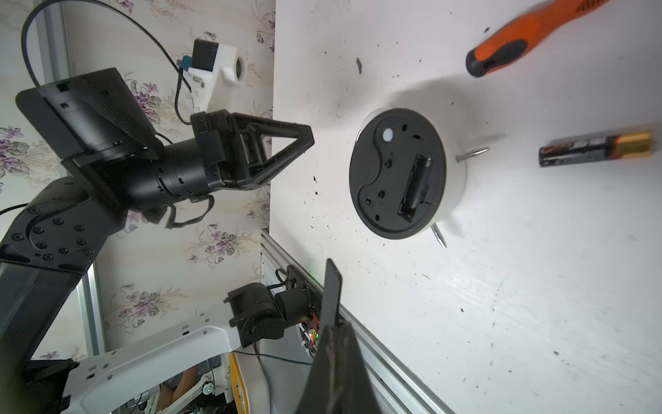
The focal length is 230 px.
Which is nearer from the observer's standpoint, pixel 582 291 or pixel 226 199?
pixel 582 291

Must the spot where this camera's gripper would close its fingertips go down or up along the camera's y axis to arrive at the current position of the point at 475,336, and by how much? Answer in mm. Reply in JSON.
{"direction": "down", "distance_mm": 65}

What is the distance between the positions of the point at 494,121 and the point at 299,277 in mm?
419

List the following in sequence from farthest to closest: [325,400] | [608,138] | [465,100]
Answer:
[465,100]
[608,138]
[325,400]

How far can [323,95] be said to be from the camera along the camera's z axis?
15.96 inches

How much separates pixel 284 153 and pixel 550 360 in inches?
10.92

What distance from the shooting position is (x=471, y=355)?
8.76 inches

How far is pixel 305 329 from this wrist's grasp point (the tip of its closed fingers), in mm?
453

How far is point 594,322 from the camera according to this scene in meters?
0.16

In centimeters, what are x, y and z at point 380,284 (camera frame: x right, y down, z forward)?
(6.6, 10.0, 31.6)

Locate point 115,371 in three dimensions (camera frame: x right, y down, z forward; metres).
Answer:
(-0.276, 0.197, 0.295)

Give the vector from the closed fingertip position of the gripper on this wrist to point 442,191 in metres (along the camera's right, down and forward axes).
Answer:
(0.087, -0.061, 0.089)

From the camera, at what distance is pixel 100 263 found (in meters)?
0.52

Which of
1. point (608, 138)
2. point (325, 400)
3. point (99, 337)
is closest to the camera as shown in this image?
point (325, 400)

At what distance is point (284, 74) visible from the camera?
53.2cm

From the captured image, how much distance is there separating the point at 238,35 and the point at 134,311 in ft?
2.27

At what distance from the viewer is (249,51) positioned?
0.61m

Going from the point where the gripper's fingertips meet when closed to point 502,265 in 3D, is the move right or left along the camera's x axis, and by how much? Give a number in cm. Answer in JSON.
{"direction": "right", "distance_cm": 14.4}

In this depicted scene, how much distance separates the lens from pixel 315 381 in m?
0.07

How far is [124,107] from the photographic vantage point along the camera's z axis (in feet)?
0.68

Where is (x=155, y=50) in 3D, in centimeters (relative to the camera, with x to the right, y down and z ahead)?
(-38.2, -31.1, 50.0)

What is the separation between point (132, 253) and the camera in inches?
21.53

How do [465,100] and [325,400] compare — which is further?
[465,100]

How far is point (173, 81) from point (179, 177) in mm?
433

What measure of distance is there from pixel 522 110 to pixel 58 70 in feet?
2.26

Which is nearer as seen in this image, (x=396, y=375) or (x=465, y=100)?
(x=465, y=100)

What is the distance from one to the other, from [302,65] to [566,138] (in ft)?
1.41
